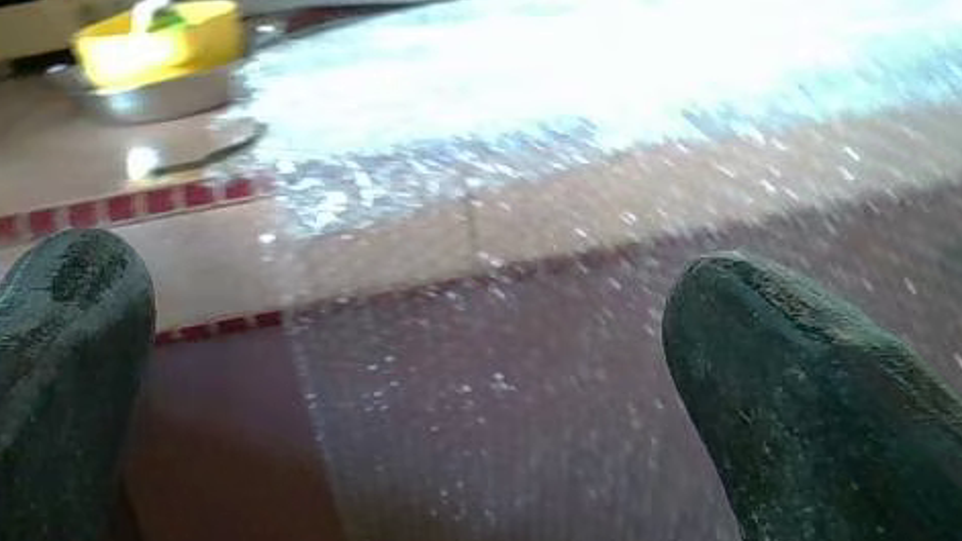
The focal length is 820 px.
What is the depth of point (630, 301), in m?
0.450
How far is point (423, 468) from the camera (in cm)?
51.9
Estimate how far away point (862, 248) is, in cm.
43.9
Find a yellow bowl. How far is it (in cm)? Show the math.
Location: (119, 60)
Opposite edges: (78, 60), (242, 27)
Apparent span = sqrt((242 - 78)^2 + (60 - 27)^2) = 167 px
Actual span ≈ 11.0 cm
Depth = focal length * actual span / apparent span = 820 * 11.0 / 167 = 54.0 cm
